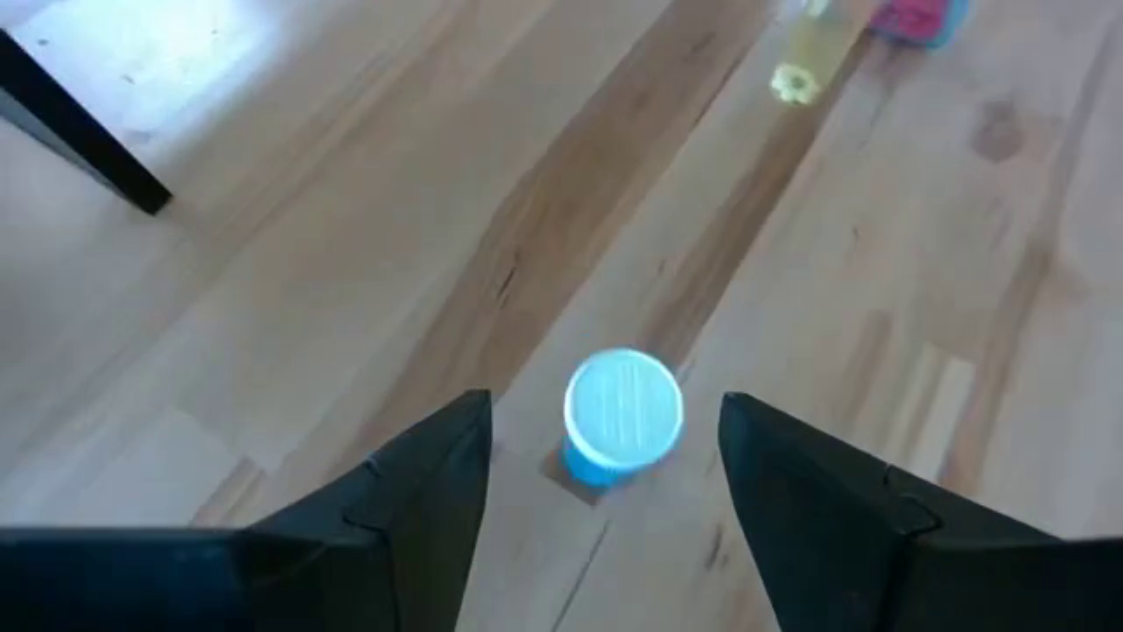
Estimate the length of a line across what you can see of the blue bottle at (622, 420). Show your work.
True size ≈ 2.6 cm
Endpoints: (564, 416), (683, 425)
Apparent size = √((683 - 564)² + (425 - 416)²) = 119 px
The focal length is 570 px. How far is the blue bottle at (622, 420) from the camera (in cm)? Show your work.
Distance from the camera = focal length × true size / apparent size = 570 × 2.6 / 119 = 12.5 cm
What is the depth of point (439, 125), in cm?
23.3
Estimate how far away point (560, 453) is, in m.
0.19
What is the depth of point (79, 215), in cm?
21.2
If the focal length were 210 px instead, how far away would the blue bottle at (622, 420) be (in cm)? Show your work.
Distance from the camera = focal length × true size / apparent size = 210 × 2.6 / 119 = 4.6 cm
